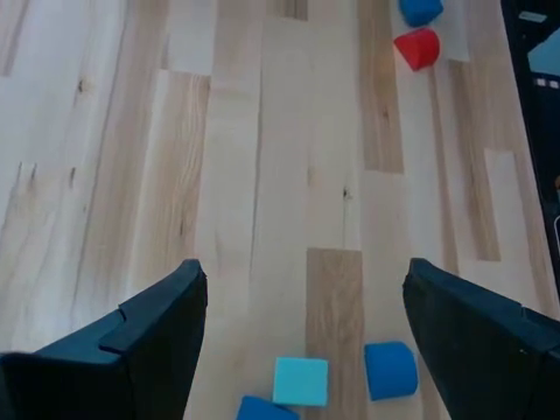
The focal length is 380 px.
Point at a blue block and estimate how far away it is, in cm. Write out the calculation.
Location: (389, 356)
Opposite edges: (366, 373), (416, 365)
Size in the image = sqrt((416 - 366)**2 + (373 - 365)**2) = 51 px
True size ~ 3.5 cm
Distance = focal length * true size / size in the image = 380 * 3.5 / 51 = 26.1 cm
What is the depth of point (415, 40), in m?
0.36
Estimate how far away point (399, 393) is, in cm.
26.7
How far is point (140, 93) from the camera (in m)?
0.31
